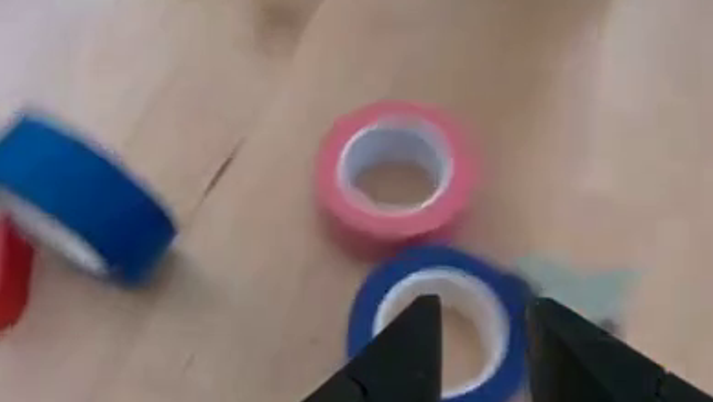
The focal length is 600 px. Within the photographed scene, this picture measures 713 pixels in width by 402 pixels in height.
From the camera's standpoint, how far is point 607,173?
0.249 metres

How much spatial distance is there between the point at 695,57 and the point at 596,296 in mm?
179

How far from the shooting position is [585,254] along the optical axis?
22.9 centimetres

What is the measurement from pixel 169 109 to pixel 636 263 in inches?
8.18

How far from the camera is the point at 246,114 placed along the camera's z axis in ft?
0.878

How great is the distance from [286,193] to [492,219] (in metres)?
0.084

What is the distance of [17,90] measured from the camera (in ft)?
0.906

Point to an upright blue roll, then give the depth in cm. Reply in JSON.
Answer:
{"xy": [72, 197], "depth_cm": 18.2}

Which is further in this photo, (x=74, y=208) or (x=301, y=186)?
(x=301, y=186)

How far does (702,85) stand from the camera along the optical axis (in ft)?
0.898

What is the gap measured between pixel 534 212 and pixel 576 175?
2.8 cm

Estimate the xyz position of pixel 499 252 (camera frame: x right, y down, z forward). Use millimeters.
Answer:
(57, 20, 231)

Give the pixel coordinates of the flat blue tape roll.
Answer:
(440, 335)

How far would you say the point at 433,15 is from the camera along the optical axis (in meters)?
0.299

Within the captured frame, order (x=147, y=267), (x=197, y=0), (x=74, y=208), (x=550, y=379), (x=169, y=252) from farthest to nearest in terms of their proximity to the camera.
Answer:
(x=197, y=0) → (x=169, y=252) → (x=147, y=267) → (x=74, y=208) → (x=550, y=379)

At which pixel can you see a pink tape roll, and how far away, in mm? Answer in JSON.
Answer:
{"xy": [394, 169], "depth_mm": 246}

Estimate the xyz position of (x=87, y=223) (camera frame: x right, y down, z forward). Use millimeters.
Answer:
(-77, 7, 182)

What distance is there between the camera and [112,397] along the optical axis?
8.15 inches

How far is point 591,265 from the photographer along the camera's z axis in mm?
227

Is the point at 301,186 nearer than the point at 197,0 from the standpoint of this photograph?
Yes
